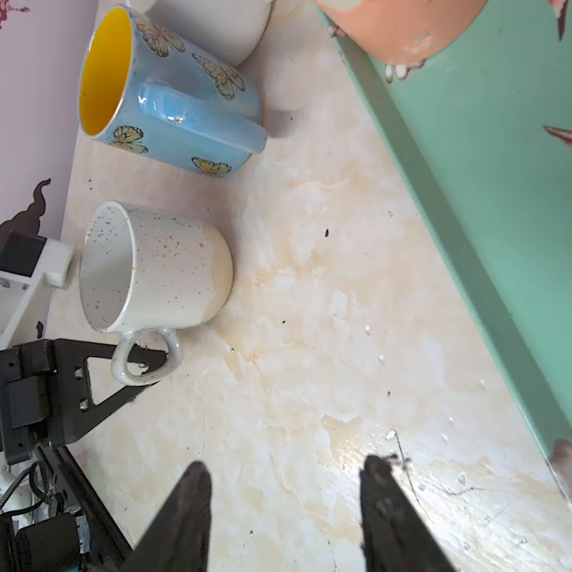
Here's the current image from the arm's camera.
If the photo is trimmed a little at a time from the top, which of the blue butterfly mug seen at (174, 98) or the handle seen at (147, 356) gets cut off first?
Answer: the blue butterfly mug
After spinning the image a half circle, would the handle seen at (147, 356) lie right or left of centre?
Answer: right
